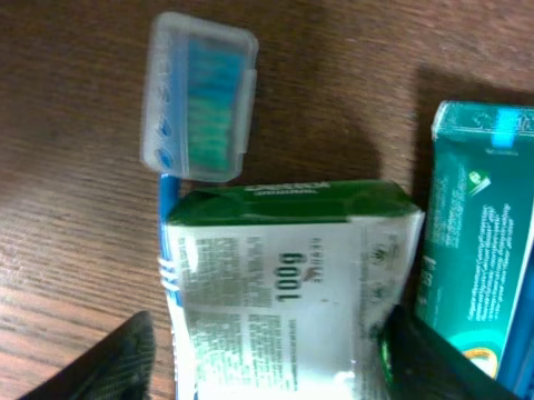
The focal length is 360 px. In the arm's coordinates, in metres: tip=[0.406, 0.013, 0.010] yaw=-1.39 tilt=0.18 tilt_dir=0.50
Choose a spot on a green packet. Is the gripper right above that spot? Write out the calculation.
Green packet: at (498, 142)
Where the gripper would land: (256, 331)
Error right in the image: about 0.058 m
Error up in the image: about 0.049 m
Image right, in the arm's axes = (cos(yaw), sin(yaw)) = (cos(-1.39), sin(-1.39)) = (0.180, -0.984)
Image up, in the arm's axes = (-sin(yaw), cos(yaw)) = (0.984, 0.180)
Move = error right * image right + error up * image up = 0.058 * (0.180, -0.984) + 0.049 * (0.984, 0.180) = (0.059, -0.048) m
New position = tip + move = (0.406, 0.013) + (0.059, -0.048) = (0.465, -0.035) m
Length of the move = sqrt(0.059^2 + (-0.048)^2) = 0.076 m
Lined up (within 0.02 m)? 0.076 >= 0.02, so no
